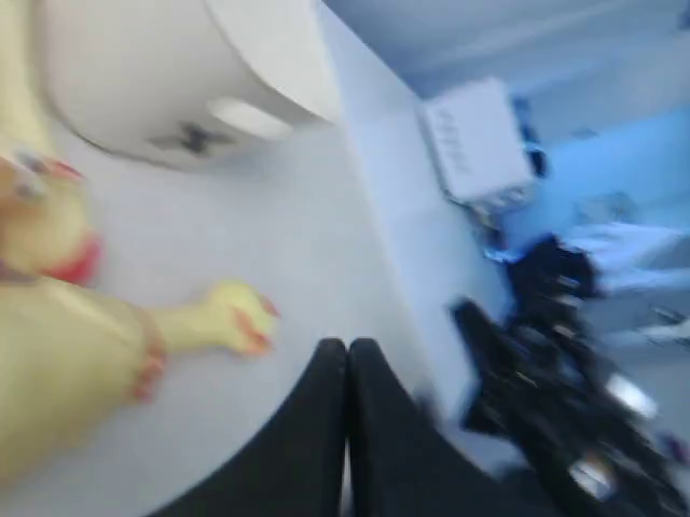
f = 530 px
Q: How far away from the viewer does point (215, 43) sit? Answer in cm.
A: 28.4
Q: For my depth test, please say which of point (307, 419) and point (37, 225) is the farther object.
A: point (37, 225)
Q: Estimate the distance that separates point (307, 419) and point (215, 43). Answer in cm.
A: 24.8
